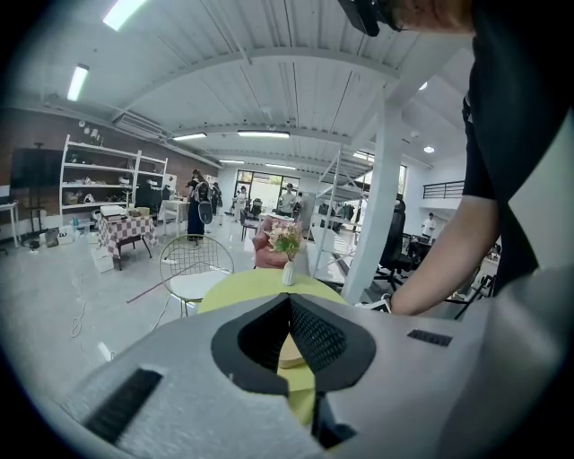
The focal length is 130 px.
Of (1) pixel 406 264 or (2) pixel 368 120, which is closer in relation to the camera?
(1) pixel 406 264

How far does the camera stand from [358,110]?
1.702 meters

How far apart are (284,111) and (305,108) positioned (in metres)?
0.430

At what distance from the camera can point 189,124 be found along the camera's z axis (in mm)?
2673

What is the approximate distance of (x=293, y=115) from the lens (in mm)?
2260

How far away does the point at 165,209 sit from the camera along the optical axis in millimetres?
2389

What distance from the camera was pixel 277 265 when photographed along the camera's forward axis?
5.555 ft

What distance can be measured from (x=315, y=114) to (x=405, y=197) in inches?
290.57

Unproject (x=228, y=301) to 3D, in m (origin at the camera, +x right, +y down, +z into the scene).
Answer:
(-0.219, 0.284, 0.449)

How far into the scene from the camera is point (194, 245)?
249.2 cm

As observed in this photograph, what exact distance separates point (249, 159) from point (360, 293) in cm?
489.2

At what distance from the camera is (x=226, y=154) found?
170.76 inches

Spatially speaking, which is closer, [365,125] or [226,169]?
[365,125]

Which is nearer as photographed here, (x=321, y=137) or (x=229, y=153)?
(x=321, y=137)

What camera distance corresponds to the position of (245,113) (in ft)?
7.665

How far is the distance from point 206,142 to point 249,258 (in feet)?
13.987

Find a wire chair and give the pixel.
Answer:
(194, 261)

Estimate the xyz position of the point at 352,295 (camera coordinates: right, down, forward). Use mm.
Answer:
(829, 863, 1484)
